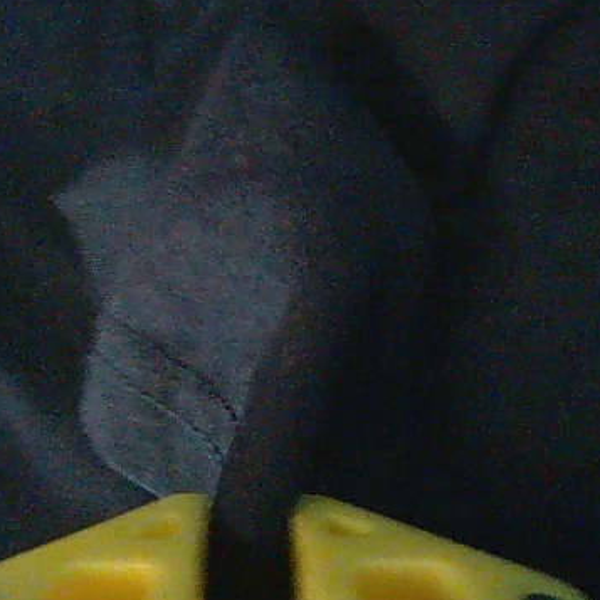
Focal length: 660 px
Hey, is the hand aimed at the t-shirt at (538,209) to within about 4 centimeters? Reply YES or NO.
NO

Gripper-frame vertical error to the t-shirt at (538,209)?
up: 0.030 meters

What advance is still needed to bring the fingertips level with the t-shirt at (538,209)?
0.049 meters

